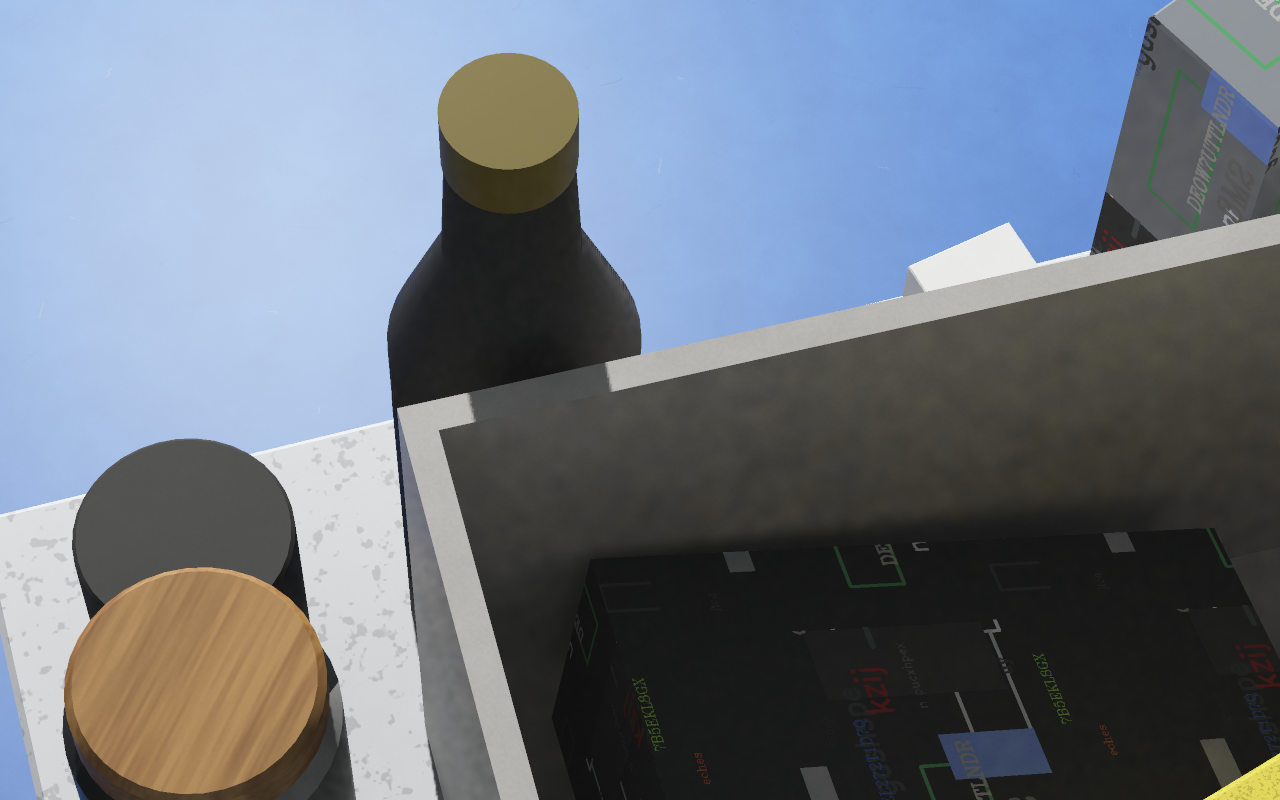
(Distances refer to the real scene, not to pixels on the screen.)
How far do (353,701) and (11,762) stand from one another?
0.92 metres

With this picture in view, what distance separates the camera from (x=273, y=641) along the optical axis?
776mm

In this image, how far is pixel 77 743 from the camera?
76.5 centimetres

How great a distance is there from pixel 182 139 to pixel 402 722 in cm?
111.7

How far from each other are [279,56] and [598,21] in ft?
0.62

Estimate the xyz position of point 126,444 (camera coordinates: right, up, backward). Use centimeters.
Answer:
(-28.3, -2.5, -187.2)

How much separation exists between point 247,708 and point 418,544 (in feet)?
0.18

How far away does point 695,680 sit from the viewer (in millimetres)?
795

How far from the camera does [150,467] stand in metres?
0.86

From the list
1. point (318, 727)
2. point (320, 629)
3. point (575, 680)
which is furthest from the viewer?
point (320, 629)

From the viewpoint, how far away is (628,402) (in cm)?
76.2

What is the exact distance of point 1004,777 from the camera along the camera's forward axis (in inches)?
31.10

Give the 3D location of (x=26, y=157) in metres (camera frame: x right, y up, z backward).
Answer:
(-0.355, 0.140, -1.965)

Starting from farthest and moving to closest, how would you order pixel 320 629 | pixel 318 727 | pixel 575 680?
pixel 320 629, pixel 575 680, pixel 318 727

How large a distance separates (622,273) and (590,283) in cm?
116.4

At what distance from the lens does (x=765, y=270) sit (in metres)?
1.94

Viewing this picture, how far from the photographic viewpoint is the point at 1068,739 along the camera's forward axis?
2.634 feet

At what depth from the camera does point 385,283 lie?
1927mm

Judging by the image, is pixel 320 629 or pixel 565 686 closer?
pixel 565 686

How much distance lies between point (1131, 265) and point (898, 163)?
120.5cm

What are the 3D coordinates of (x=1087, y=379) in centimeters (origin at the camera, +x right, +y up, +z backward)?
(10.7, 0.5, -81.1)

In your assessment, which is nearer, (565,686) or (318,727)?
(318,727)

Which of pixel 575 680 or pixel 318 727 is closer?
pixel 318 727
